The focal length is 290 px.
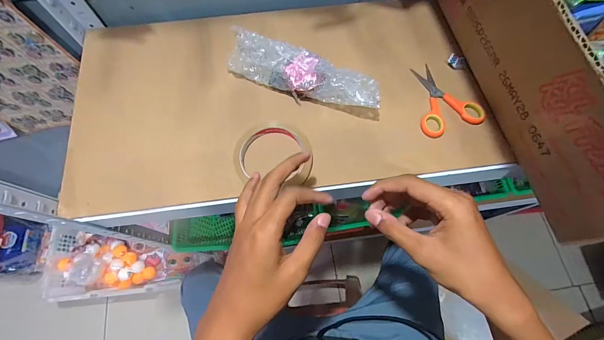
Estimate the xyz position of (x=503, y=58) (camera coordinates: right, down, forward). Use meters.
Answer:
(0.242, -0.134, 0.348)

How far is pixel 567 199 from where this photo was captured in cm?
30.6

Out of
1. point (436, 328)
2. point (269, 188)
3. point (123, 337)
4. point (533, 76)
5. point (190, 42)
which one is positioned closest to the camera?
point (269, 188)

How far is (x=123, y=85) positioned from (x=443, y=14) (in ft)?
1.57

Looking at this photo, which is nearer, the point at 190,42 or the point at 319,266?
the point at 190,42

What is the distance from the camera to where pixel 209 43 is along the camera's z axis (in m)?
0.43

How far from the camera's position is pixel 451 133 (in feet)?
1.23

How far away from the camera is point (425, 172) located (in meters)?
0.36

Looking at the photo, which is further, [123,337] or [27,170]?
[123,337]

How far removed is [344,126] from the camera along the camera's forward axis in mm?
385

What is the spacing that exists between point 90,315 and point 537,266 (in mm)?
1641

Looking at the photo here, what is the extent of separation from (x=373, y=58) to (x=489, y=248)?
0.976ft

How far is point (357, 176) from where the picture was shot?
0.37 metres

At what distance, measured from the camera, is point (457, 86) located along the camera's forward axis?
0.40m

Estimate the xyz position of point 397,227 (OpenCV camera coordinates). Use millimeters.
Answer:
(87, 52, 263)

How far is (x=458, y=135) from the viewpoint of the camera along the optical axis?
1.227ft

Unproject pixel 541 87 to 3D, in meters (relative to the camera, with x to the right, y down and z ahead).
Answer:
(0.254, -0.088, 0.308)

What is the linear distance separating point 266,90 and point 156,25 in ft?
0.69

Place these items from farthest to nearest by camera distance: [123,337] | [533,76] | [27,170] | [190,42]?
[123,337] > [27,170] > [190,42] > [533,76]

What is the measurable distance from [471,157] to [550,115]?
0.09 m

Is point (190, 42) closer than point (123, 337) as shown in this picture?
Yes

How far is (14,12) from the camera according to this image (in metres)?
0.39

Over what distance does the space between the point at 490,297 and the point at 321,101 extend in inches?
11.15
